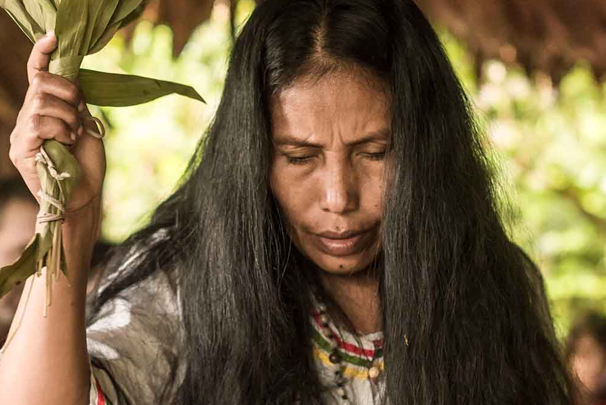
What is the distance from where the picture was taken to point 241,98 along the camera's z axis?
68.6 inches

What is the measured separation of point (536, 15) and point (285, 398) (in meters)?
3.17

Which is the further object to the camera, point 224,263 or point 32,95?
point 224,263

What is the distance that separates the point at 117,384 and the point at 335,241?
0.35m

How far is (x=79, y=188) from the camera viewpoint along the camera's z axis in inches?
57.1

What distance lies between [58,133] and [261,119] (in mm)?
395

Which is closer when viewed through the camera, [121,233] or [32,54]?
[32,54]

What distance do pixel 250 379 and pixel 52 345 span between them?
0.37 m

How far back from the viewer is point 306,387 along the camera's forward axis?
69.2 inches

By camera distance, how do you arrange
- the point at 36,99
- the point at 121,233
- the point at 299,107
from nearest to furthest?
the point at 36,99 < the point at 299,107 < the point at 121,233

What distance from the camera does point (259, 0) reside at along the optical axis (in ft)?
5.99

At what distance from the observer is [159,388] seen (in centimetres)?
170

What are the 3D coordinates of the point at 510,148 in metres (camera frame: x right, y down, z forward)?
(1.45, -0.38, 9.15)

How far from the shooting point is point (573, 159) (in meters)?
9.15

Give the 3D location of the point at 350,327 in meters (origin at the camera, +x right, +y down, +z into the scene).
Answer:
(0.07, 0.18, 1.85)

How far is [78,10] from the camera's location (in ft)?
4.75

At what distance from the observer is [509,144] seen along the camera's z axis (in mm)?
9225

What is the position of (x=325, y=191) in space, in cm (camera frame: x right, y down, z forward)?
(3, -1, 170)

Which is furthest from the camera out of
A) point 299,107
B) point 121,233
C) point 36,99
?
point 121,233

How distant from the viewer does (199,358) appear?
1721 millimetres

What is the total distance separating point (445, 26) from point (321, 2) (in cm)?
290

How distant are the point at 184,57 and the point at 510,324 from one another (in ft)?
23.2

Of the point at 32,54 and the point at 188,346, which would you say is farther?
the point at 188,346
